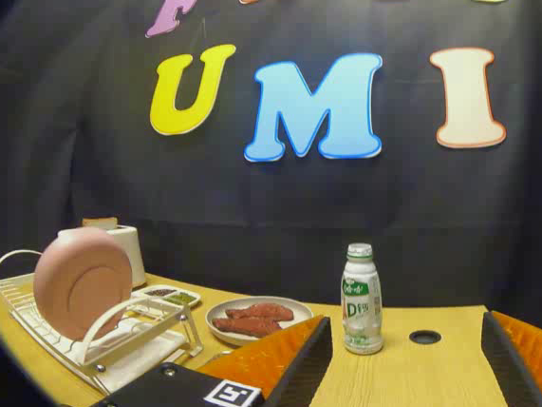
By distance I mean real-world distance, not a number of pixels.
1. Measure the spot at (182, 305) to the spot at (439, 90), straight line.
~717 mm
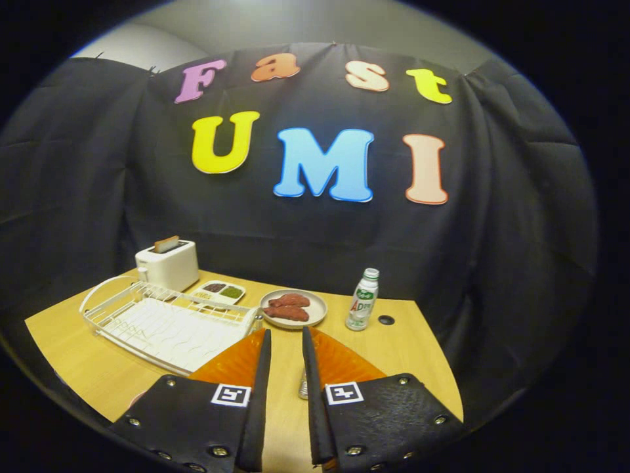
2. Measure the white toaster near (168, 265) to the small white bottle near (361, 301), straight line.
~566 mm
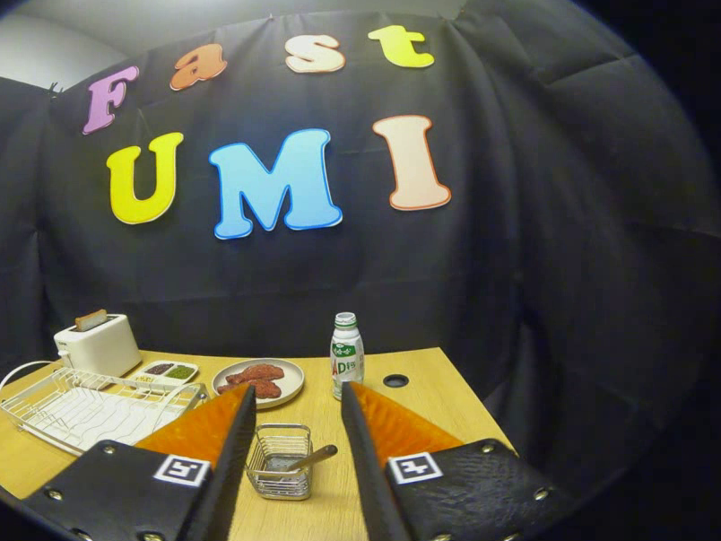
3. Measure the pale wooden table near (429, 386) to the spot at (73, 250), straight line.
~1179 mm
